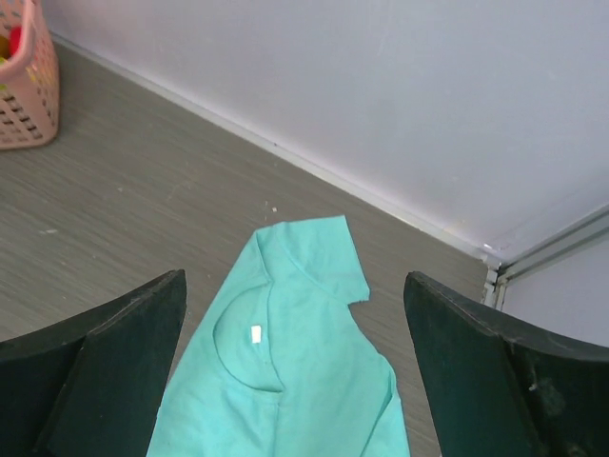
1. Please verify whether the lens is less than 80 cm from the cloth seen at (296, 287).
Yes.
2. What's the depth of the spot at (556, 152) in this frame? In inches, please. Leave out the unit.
19.5
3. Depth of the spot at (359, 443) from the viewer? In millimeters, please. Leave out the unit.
518
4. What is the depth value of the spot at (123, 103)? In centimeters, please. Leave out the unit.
71.1
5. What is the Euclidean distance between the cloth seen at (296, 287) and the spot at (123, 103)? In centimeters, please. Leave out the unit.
48.5
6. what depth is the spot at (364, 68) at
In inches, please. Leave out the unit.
20.6
